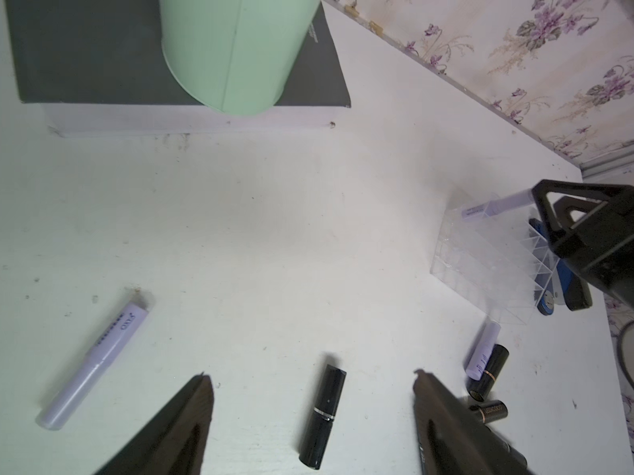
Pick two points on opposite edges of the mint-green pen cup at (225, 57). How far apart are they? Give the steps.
Real size ~ 10.2 cm
Edge pixels: (165, 57), (295, 57)
Apparent size = 295 - 165 = 130 px
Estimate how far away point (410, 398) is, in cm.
30.2
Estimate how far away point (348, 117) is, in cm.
35.0
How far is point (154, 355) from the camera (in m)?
0.211
